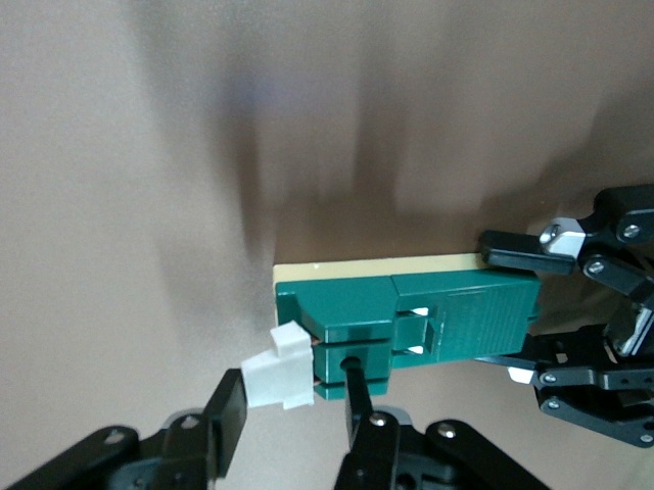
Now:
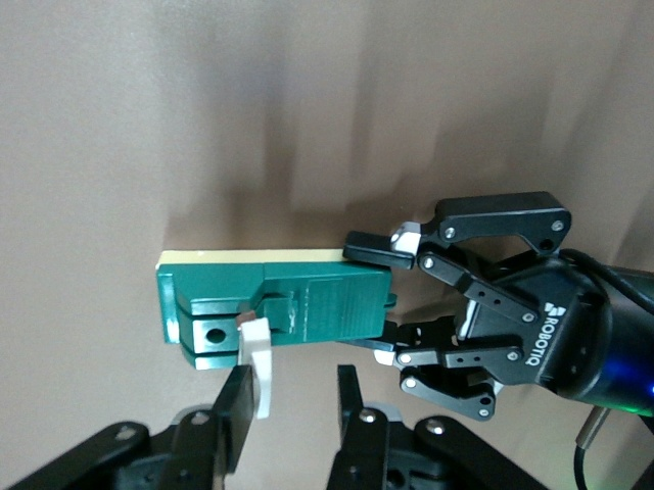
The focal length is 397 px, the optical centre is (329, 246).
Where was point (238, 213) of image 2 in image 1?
[358, 218]
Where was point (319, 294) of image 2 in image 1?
[458, 309]
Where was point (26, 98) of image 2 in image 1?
[129, 102]
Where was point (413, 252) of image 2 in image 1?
[574, 255]
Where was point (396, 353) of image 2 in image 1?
[538, 372]
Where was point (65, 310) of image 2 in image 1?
[169, 333]
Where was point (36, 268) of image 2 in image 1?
[139, 290]
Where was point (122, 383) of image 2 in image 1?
hidden
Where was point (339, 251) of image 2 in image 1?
[471, 256]
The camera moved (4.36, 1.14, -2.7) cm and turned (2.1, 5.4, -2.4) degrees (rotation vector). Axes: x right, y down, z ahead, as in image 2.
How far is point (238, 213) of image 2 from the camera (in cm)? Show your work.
Match in image 1: (358, 218)
Lens distortion: small
Corrected for the turn = (358, 218) rotated by (-2.1, -5.4, 2.4) degrees = (321, 233)
Parallax in x = 321 - 238 = 83 px
Pixels from centre = 321 - 329 = -8 px
Depth = (focal length * move right - pixels from centre * move ahead) / parallax = (397 * 4.36 - (-8) * (-2.7)) / 83 = (1730.92 - 21.6) / 83 = 1709.32 / 83 = 20.6 cm
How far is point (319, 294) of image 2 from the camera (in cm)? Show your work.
Match in image 1: (458, 309)
Lens distortion: small
Corrected for the turn = (458, 309) rotated by (-2.1, -5.4, 2.4) degrees = (415, 327)
Parallax in x = 415 - 319 = 96 px
Pixels from centre = 415 - 329 = 86 px
Depth = (focal length * move right - pixels from centre * move ahead) / parallax = (397 * 4.36 - 86 * (-2.7)) / 96 = (1730.92 - (-232.2)) / 96 = 1963.12 / 96 = 20.4 cm
